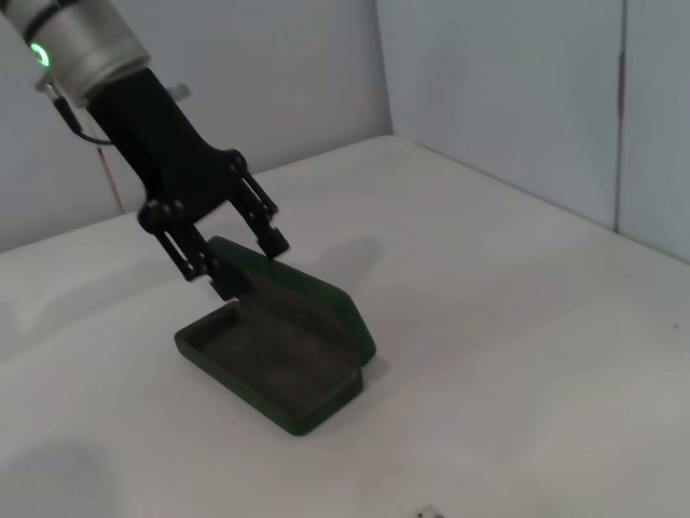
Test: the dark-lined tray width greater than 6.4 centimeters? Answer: Yes
